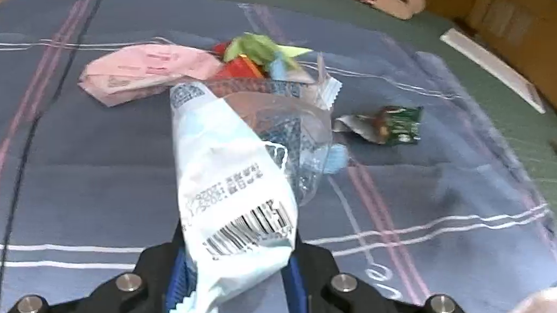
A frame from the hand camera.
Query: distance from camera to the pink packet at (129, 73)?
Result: 0.315 meters
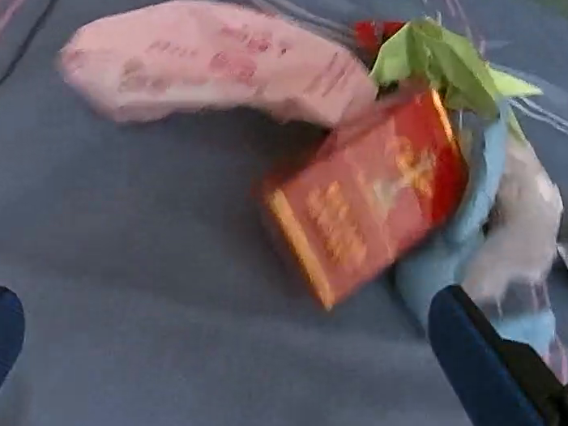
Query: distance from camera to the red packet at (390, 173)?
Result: 0.186 meters
